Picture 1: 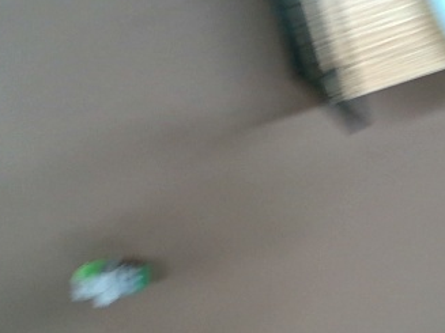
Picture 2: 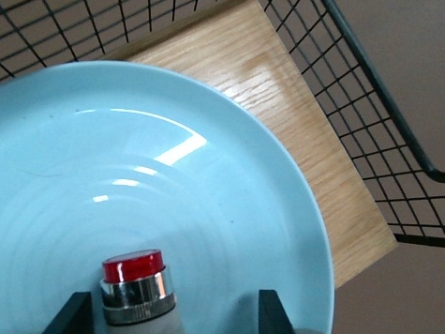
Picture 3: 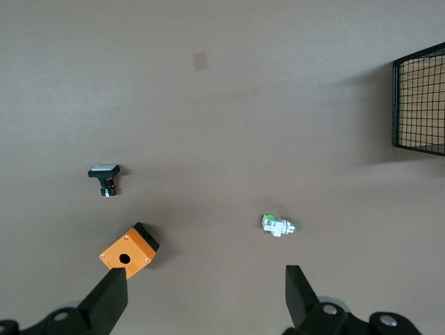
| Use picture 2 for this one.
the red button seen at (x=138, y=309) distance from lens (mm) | 131 |
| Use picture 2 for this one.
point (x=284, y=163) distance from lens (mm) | 159 |
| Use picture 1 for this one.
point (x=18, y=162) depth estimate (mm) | 520 |
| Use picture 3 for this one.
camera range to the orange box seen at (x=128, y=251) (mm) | 511 |
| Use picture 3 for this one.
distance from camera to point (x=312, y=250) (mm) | 563 |
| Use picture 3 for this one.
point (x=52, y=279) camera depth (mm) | 608 |
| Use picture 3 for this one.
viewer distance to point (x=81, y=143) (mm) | 538 |
